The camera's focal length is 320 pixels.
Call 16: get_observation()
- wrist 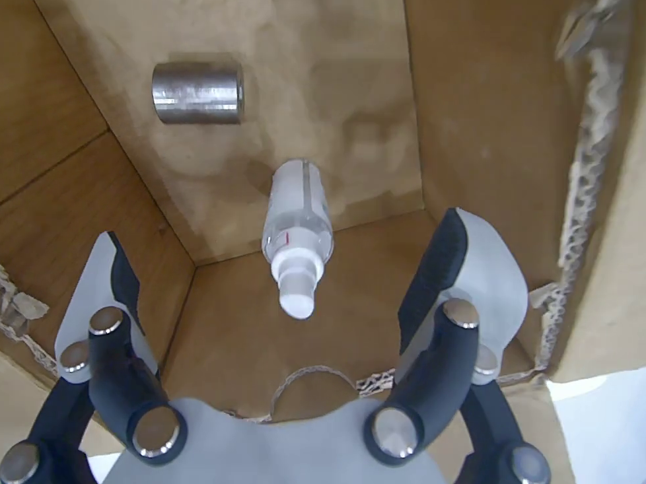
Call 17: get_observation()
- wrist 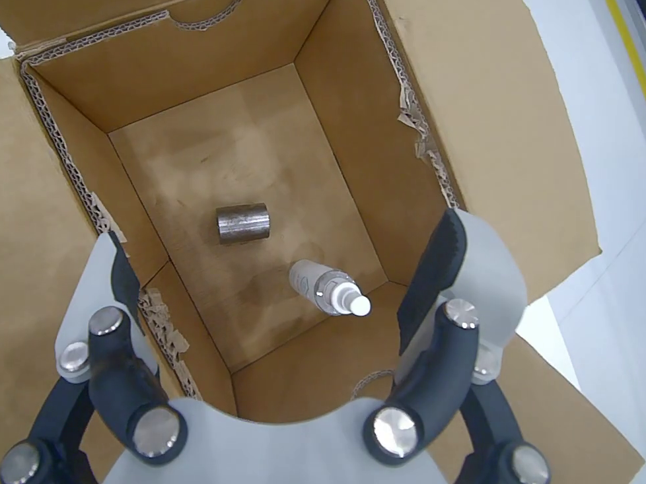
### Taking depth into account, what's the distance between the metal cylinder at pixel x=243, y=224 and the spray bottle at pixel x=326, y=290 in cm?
Roughly 10.7 cm.

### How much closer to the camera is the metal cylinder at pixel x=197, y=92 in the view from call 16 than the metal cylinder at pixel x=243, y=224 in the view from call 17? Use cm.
12.7 cm.

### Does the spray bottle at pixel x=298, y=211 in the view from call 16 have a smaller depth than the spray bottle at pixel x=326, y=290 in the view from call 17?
Yep.

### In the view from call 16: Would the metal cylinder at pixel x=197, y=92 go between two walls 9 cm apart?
Yep.

